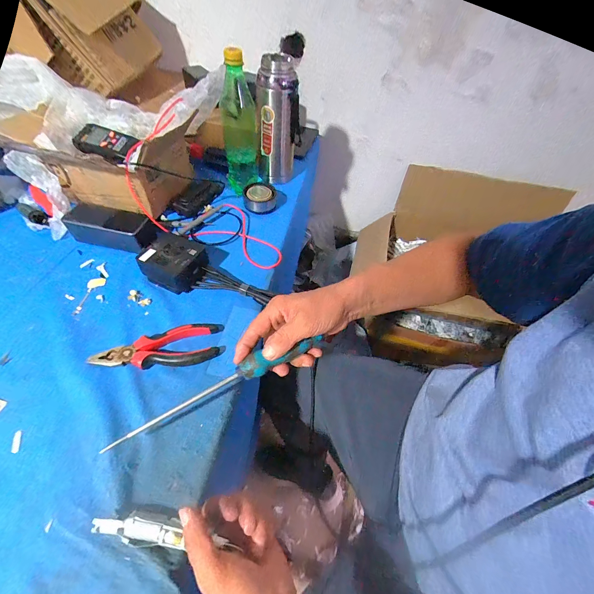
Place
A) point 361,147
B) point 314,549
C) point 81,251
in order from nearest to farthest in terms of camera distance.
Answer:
point 81,251
point 314,549
point 361,147

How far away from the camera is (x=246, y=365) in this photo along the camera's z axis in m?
0.307

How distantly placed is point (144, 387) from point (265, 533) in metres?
0.215

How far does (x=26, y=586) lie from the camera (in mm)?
248

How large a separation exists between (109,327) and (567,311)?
516 mm

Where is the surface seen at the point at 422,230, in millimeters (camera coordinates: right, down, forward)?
(457, -243, 1026)

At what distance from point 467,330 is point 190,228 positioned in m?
0.853

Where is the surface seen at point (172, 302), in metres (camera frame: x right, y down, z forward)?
(-0.191, 0.009, 0.431)

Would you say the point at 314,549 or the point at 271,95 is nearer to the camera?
the point at 271,95

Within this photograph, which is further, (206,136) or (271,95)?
(206,136)

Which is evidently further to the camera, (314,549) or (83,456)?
(314,549)

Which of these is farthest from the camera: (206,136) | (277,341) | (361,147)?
(361,147)

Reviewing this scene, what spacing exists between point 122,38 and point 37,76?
241 mm

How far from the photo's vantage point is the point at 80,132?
0.531 meters

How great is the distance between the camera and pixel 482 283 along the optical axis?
37.6 cm

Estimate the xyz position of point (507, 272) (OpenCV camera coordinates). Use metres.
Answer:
(0.261, -0.031, 0.349)

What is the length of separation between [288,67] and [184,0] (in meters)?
0.397

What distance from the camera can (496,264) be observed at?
35.3 centimetres

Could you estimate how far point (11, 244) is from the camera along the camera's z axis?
18.77 inches

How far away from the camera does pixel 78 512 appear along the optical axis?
0.919 feet

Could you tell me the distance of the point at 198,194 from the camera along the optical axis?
22.74 inches

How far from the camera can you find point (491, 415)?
1.012ft

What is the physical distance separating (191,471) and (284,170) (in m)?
0.593
